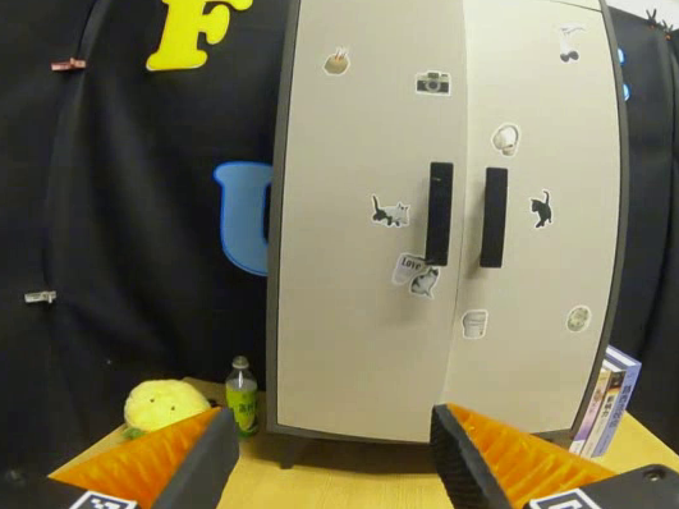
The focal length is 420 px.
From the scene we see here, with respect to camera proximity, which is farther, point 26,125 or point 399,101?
point 26,125

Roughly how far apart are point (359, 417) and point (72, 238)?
91.2cm

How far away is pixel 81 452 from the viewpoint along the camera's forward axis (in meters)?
0.957

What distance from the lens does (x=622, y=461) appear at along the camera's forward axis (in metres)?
0.559

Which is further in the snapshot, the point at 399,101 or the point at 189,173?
the point at 189,173

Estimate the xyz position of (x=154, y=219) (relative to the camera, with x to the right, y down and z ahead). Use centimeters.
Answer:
(-48.6, -9.7, 99.1)

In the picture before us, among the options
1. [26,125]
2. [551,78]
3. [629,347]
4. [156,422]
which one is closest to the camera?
[551,78]

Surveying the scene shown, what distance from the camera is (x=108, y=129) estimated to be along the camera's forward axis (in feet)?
3.091

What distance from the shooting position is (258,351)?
103.3 centimetres

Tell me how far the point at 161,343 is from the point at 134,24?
1065mm

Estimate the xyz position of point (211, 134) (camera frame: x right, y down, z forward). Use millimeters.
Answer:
(-326, -340, 960)

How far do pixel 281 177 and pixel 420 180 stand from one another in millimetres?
191

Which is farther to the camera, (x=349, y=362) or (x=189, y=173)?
(x=189, y=173)

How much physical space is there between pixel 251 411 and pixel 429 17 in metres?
0.858

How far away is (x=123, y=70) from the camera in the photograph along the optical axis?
94.3cm

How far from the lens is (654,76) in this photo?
825 millimetres

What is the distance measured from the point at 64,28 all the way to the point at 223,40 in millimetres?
510

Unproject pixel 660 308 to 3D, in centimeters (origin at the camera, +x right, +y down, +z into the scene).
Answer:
(94.2, 20.8, 92.4)

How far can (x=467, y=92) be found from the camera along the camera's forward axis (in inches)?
19.99

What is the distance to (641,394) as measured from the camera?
0.963 meters

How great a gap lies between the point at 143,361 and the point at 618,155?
48.90 inches

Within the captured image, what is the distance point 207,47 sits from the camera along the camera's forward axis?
93.0cm

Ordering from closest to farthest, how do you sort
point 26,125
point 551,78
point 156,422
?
point 551,78
point 156,422
point 26,125
